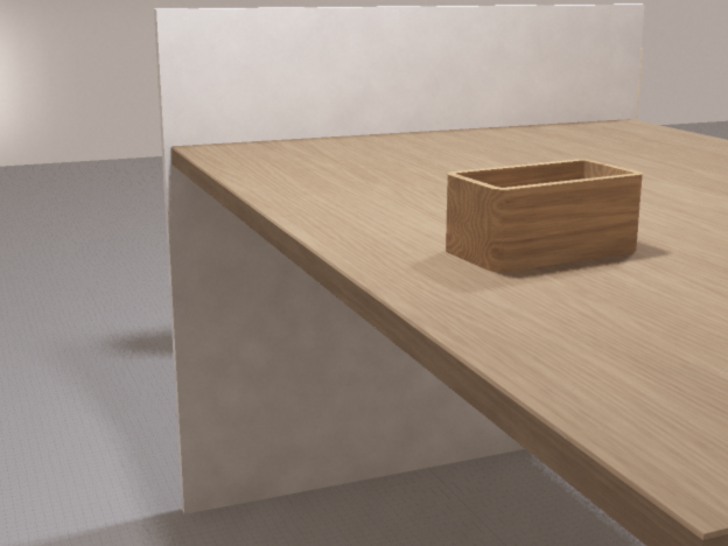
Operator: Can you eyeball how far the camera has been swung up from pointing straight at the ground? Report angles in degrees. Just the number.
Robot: 74
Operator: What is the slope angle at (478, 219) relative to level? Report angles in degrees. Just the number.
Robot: 90
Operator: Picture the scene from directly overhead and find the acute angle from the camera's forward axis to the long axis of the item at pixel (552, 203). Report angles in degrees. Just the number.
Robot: 62
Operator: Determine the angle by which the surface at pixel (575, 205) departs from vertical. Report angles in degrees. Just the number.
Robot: 0
